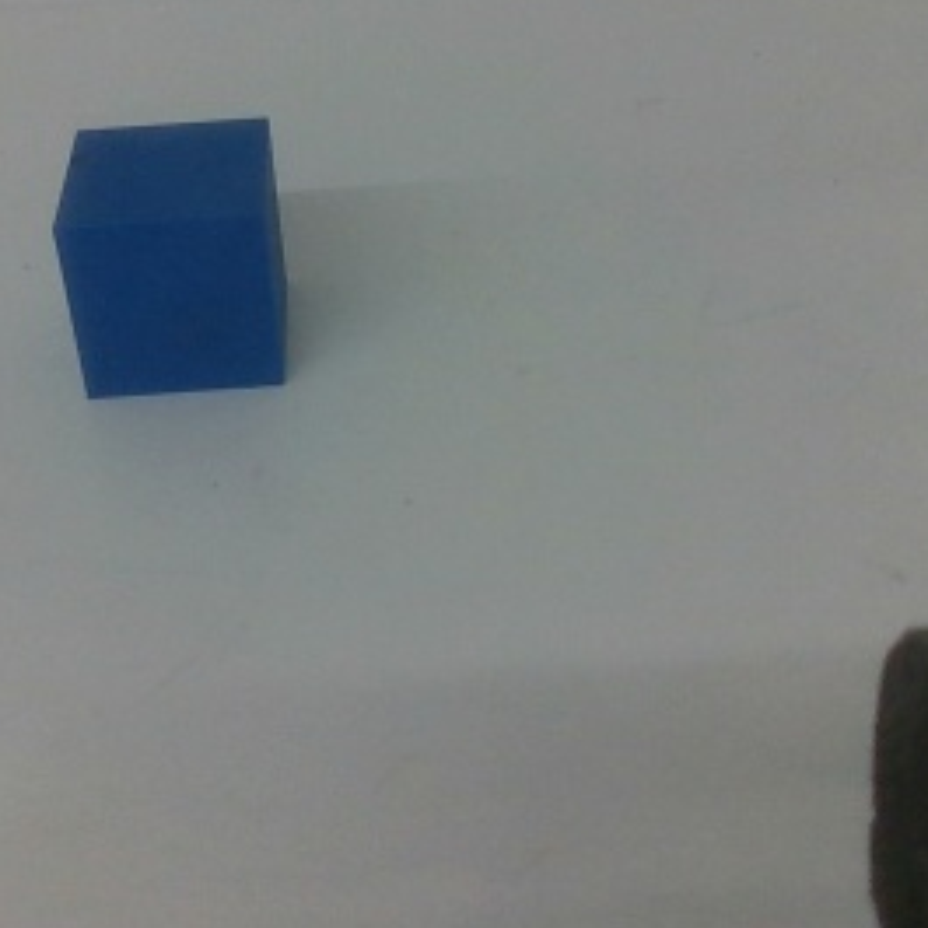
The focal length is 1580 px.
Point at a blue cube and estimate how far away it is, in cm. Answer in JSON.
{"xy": [176, 257], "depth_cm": 37.2}
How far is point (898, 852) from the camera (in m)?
0.113
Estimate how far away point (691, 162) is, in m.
0.482
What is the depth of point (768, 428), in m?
0.370
